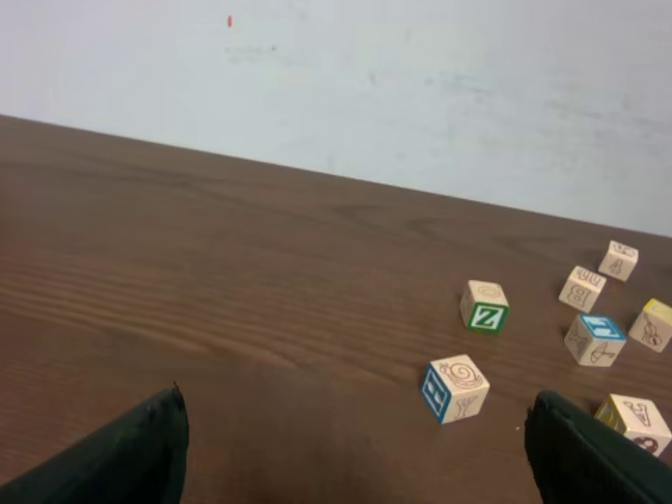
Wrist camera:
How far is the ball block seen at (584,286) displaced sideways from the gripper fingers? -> right 8.2 inches
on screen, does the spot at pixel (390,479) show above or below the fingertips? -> below
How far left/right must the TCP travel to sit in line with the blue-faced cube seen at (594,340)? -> right 7.2 inches
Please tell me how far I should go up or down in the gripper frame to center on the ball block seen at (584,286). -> down 5.6 inches
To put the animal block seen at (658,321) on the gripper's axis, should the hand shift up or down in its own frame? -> down
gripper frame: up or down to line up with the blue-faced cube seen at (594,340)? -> down
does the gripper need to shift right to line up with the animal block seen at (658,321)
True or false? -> true
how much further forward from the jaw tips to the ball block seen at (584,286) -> 11.6 inches
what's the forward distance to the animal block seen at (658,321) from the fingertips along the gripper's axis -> 10.0 inches
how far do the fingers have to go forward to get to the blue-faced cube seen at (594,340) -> 8.4 inches
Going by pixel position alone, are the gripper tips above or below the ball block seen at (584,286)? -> below
